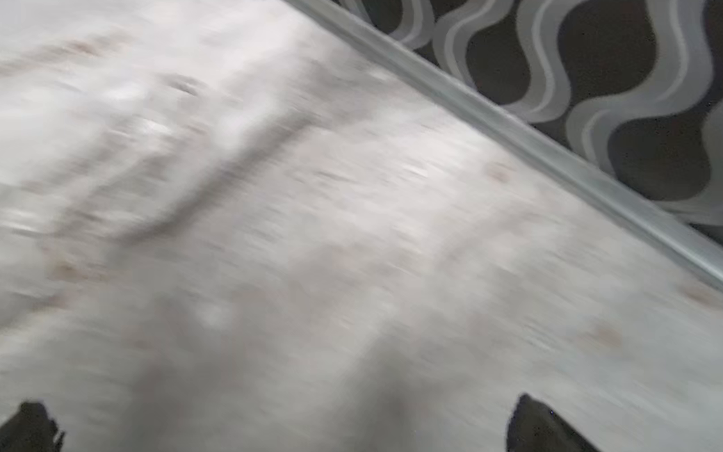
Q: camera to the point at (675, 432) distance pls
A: 16.1 cm.
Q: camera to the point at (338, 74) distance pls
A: 22.9 cm.
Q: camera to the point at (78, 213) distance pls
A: 18.2 cm.
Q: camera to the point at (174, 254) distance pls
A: 17.6 cm.
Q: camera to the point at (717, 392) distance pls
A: 16.8 cm.
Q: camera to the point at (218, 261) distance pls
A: 17.6 cm.
